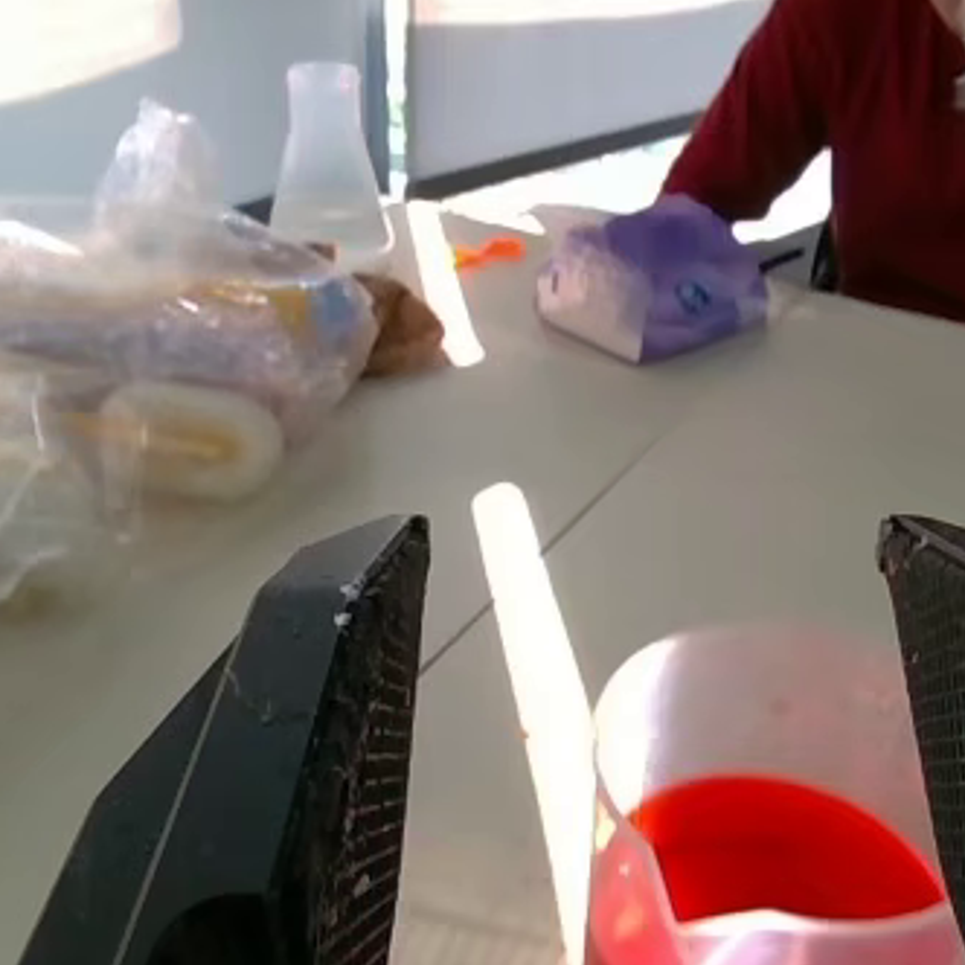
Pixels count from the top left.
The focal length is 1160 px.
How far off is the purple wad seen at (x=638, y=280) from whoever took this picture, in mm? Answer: 685
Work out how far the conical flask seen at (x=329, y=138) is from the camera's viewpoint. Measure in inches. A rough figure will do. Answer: 30
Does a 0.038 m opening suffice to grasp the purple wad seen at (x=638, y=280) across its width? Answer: no
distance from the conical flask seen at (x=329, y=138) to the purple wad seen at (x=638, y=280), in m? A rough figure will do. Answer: 0.24
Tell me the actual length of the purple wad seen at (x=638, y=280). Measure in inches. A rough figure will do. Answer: 6
